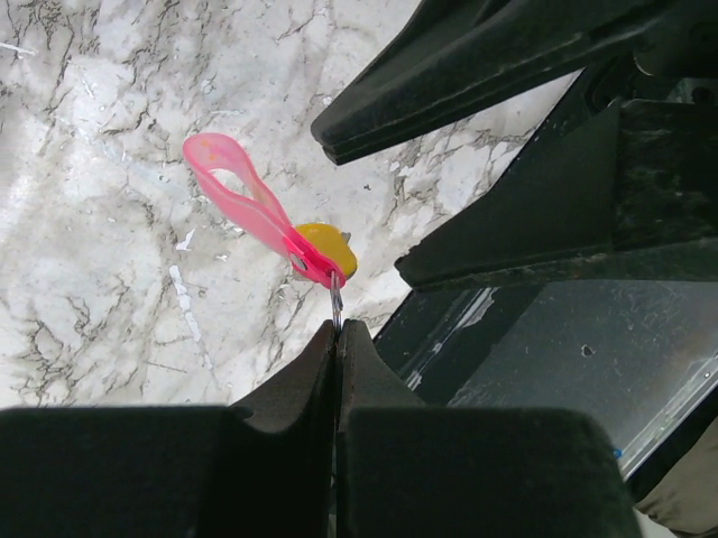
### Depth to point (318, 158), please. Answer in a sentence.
From the lens, point (318, 158) is about 29.7 centimetres away.

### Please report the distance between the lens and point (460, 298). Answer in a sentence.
Point (460, 298) has a depth from the camera of 39.8 centimetres.

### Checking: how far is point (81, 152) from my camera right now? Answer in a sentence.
The distance from the camera to point (81, 152) is 24.6 centimetres.

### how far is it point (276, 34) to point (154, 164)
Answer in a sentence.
Between point (276, 34) and point (154, 164), the distance is 10.6 centimetres.

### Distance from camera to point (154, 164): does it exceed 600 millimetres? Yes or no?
no

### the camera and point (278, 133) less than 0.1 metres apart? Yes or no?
no

